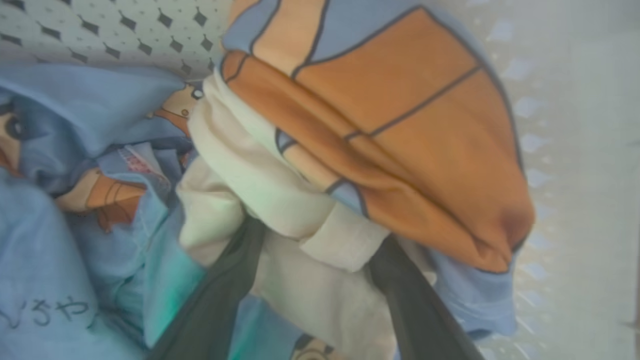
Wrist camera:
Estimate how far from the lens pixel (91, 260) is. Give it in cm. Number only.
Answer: 8.5
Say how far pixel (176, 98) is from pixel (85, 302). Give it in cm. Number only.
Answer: 8.1
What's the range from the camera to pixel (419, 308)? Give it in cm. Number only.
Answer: 6.2
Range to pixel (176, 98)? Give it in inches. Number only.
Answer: 3.9
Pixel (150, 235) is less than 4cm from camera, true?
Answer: no
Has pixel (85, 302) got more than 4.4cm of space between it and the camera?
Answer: yes
